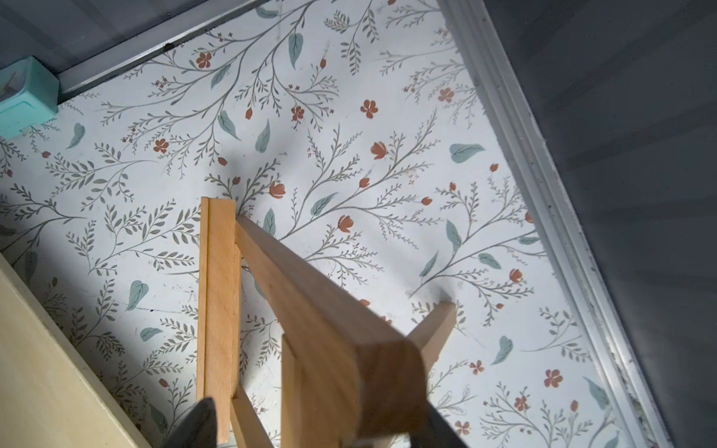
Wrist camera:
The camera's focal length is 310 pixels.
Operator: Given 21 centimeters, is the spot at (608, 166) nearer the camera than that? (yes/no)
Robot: No.
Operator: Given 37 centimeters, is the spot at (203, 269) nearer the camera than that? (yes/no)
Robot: Yes.
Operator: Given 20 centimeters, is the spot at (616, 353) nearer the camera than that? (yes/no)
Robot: No.
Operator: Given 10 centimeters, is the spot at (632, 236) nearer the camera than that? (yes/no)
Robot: No.
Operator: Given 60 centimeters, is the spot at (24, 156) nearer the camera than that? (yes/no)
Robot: Yes.
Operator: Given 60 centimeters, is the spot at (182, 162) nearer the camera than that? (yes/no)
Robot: Yes.
